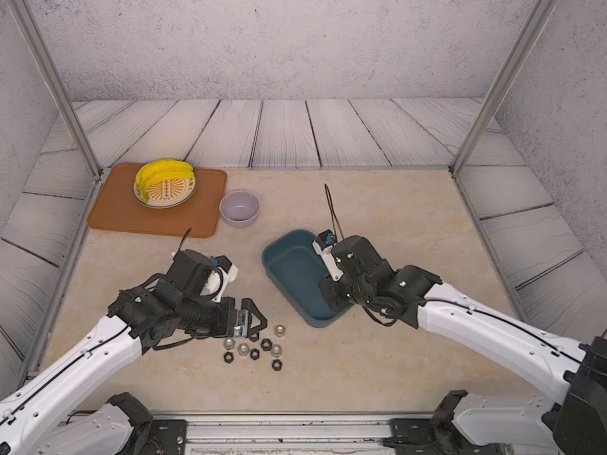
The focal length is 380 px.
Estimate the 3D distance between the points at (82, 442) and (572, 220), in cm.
101.8
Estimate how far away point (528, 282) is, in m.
0.95
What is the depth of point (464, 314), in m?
0.51
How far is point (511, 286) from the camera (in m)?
1.01
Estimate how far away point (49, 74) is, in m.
0.98
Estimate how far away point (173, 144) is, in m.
1.20
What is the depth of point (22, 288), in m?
0.89
